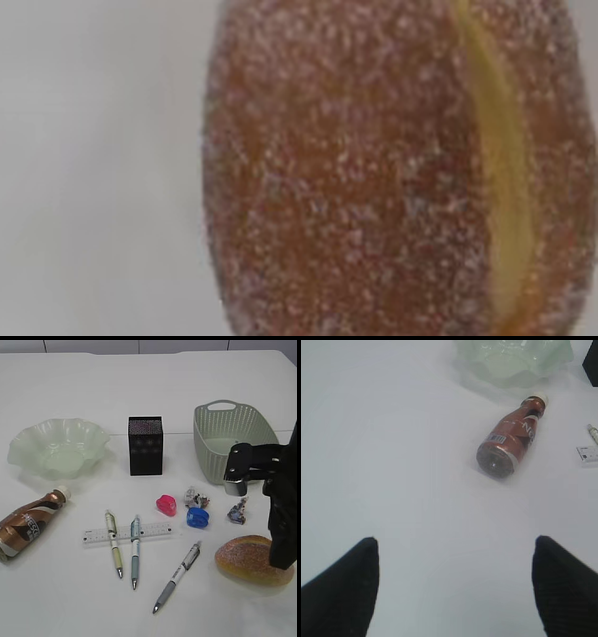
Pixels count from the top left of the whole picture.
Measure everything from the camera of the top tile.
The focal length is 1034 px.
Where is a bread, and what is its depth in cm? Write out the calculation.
Location: (400, 116)
Edge pixels: (203, 120), (590, 120)
Size in the image = 590 - 203 = 387 px
Physical size ~ 5.7 cm
Depth = focal length * physical size / size in the image = 1034 * 5.7 / 387 = 15.2 cm
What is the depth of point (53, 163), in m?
0.22
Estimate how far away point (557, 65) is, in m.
0.15
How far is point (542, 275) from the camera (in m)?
0.16
